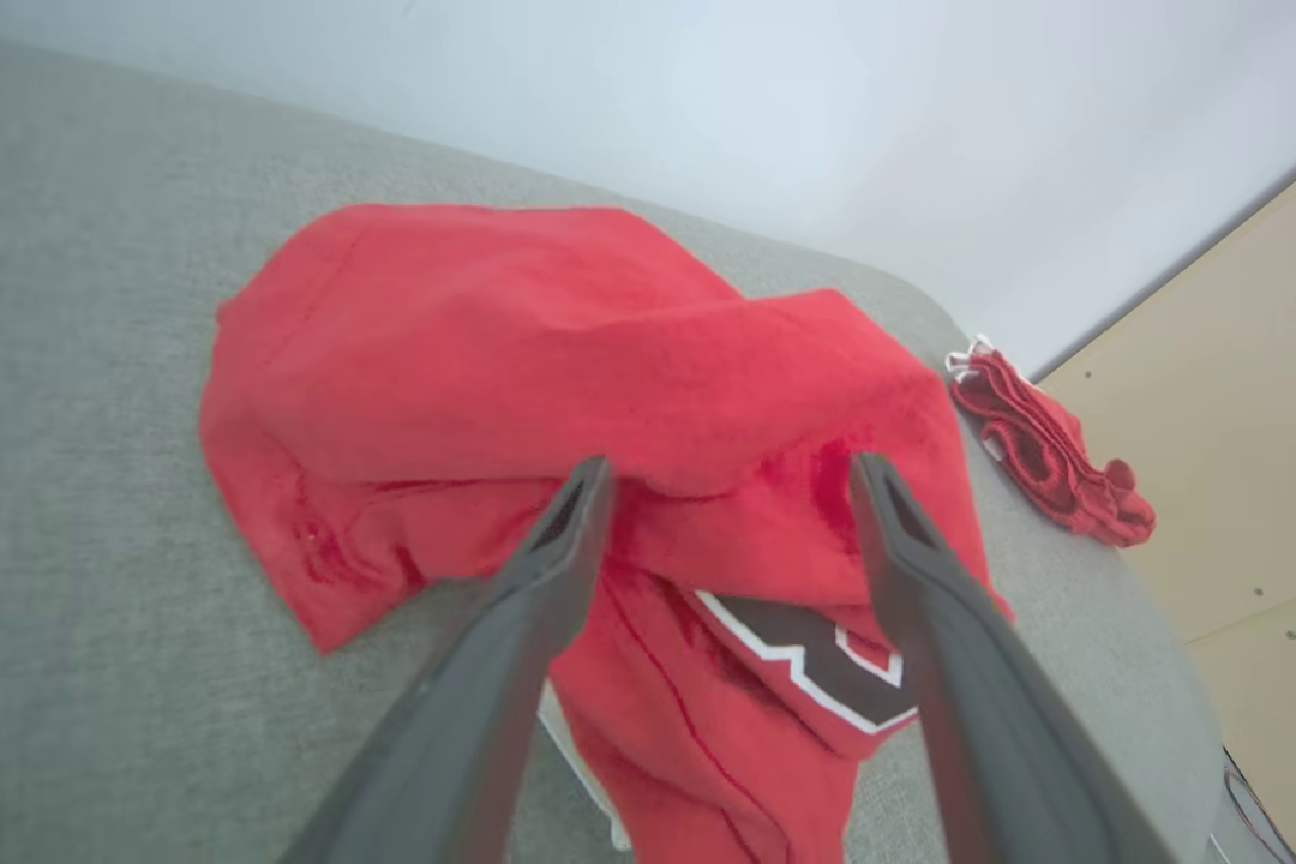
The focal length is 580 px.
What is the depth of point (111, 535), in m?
0.120
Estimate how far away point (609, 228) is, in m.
0.166
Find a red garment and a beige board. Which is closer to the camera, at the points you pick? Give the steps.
Red garment: pixel (1087, 499), depth ~ 37.6 cm
Beige board: pixel (1227, 409), depth ~ 88.8 cm
Comparison: 37.6 < 88.8
Closer to the camera: red garment
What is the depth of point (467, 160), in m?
0.288
